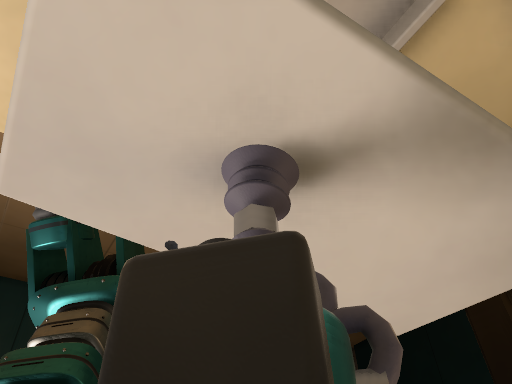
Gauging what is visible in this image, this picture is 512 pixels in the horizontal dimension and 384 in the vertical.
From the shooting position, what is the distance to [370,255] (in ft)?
0.544

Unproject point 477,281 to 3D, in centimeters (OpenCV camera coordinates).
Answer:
(9.2, 3.7, 17.5)

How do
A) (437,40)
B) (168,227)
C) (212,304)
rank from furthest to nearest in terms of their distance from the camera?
(437,40) > (168,227) > (212,304)

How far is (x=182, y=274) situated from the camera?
0.066 meters

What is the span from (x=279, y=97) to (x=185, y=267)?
0.202ft

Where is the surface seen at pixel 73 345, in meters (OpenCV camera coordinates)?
(-0.246, 0.207, 0.569)

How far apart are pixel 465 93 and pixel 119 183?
0.346 metres

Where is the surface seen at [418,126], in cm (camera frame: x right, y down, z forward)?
(4.5, -1.8, 11.6)

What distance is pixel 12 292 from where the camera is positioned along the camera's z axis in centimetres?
206.9

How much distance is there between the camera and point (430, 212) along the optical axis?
0.143 metres

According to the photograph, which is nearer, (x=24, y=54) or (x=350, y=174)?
(x=24, y=54)

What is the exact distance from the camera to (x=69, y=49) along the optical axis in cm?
10.6

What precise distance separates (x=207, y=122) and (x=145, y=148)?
0.023 m

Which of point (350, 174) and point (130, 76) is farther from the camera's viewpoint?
point (350, 174)

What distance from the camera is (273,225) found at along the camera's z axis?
11.5 centimetres

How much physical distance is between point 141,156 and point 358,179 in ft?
0.226

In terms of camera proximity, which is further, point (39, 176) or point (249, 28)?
point (39, 176)

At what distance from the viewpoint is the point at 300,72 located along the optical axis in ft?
0.348

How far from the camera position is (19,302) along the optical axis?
205.9cm

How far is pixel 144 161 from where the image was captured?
135mm

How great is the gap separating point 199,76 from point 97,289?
649 mm

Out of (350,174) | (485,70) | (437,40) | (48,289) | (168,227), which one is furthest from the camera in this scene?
(48,289)
